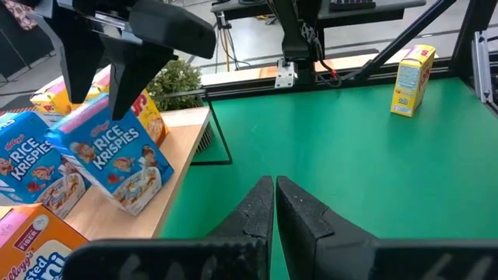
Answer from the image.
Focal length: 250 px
> For the slowest grab of the orange box seen at [144, 109], should the gripper parked at the left or right edge of the picture be used?
right
> Would cropping away the right half of the photo leave the part of the orange box seen at [144, 109] in it?
yes
